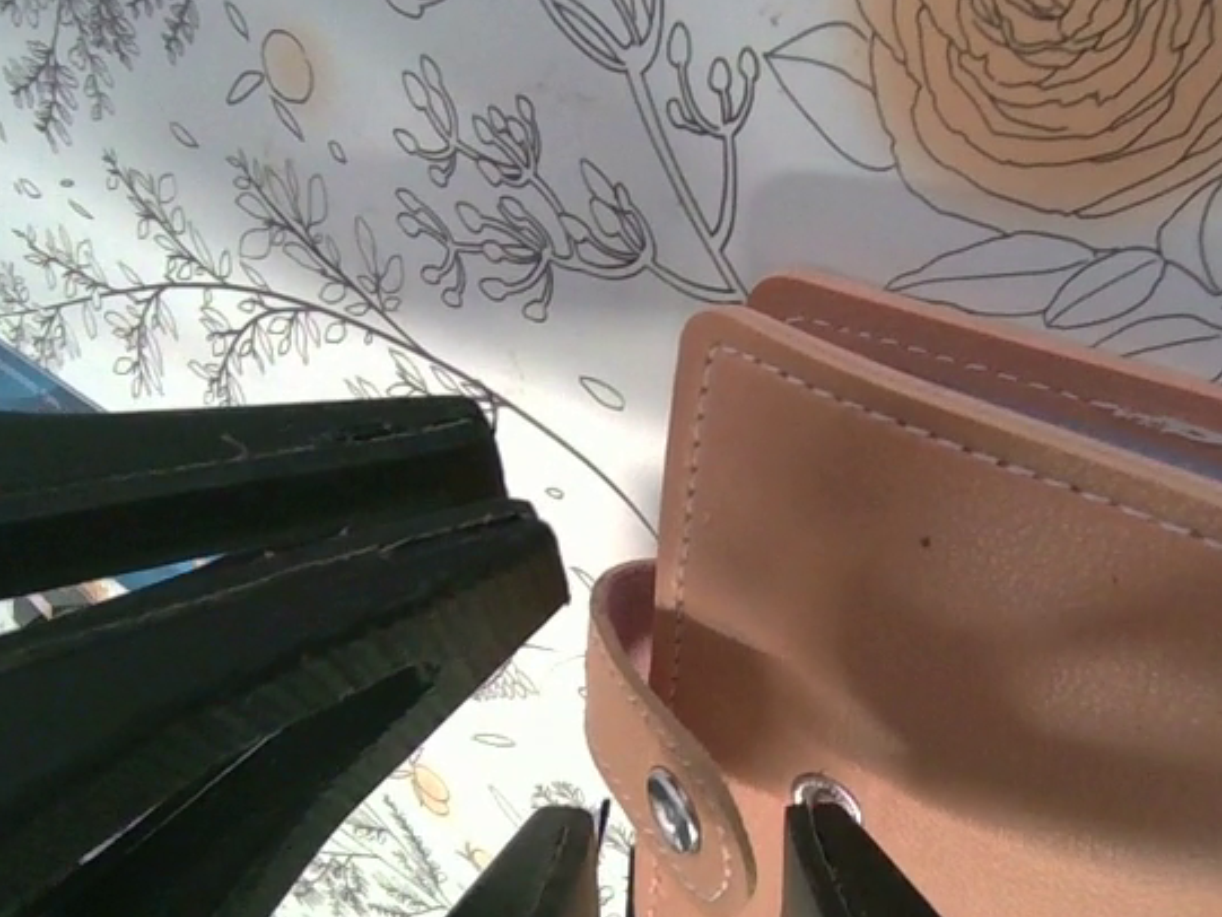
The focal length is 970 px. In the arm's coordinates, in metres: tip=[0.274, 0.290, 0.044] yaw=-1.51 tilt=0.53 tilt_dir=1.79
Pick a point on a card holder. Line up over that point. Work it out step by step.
Card holder: pixel (1155, 631)
Spot straight below the gripper: (723, 827)
Gap right in the image ≈ 0.034 m
Gap up in the image ≈ 0.030 m
Image right, in the arm's axes = (cos(yaw), sin(yaw)) = (cos(-1.51), sin(-1.51)) = (0.061, -0.998)
Image up, in the arm's axes = (-sin(yaw), cos(yaw)) = (0.998, 0.061)
Move = gap right * image right + gap up * image up = 0.034 * (0.061, -0.998) + 0.030 * (0.998, 0.061) = (0.032, -0.032) m
New position = tip + move = (0.274, 0.290) + (0.032, -0.032) = (0.306, 0.258) m
Distance to move = sqrt(0.032^2 + (-0.032)^2) = 0.045 m
Lined up to begin with (within 0.02 m)? 0.045 >= 0.02, so no
